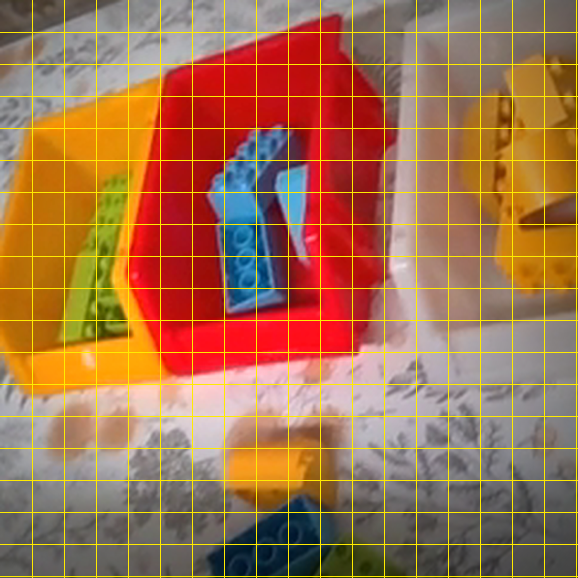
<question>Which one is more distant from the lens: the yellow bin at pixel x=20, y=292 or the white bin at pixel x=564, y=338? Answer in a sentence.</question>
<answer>Of the yellow bin at pixel x=20, y=292 and the white bin at pixel x=564, y=338, the one farther from the camera is the yellow bin.</answer>
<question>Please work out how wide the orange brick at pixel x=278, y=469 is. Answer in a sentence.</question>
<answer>The breadth of the orange brick at pixel x=278, y=469 is about 0.031 m.</answer>
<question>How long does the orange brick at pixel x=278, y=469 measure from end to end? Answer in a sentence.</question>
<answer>Based on the photo, the length of the orange brick at pixel x=278, y=469 is estimated at 0.055 m.</answer>
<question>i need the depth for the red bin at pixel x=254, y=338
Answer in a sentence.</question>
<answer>The red bin at pixel x=254, y=338 has a depth from the camera of 0.495 m.</answer>
